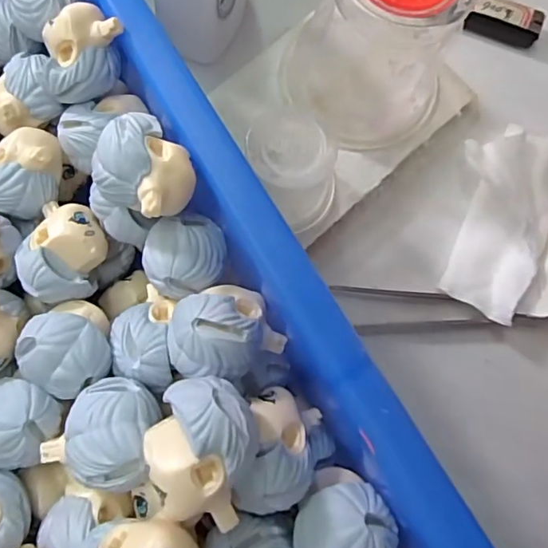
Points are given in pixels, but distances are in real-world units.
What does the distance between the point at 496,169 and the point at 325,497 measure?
12.3 centimetres

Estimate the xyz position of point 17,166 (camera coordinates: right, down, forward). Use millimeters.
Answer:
(-75, -31, 139)

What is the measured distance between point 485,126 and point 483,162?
0.031 m

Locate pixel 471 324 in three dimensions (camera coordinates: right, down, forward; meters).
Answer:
(0.067, 0.015, 0.193)

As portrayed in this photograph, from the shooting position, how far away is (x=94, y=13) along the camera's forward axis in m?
0.131

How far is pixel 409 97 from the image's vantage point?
19.1cm

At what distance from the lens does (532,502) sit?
7.34 inches

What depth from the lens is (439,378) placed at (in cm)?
19.0

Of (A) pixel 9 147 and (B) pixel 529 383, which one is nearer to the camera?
(A) pixel 9 147

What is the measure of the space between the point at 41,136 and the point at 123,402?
80 mm

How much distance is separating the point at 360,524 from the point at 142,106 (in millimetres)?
122

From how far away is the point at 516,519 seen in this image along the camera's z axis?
184 millimetres

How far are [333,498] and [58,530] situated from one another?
66 millimetres

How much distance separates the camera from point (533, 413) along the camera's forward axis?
0.634ft

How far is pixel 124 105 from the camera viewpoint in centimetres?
14.6

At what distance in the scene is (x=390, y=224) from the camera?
196 mm

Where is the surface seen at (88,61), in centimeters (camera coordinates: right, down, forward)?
(-5.2, -5.9, 13.1)

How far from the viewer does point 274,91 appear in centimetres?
18.8

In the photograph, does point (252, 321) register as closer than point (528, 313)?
Yes

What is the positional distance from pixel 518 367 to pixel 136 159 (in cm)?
14.9
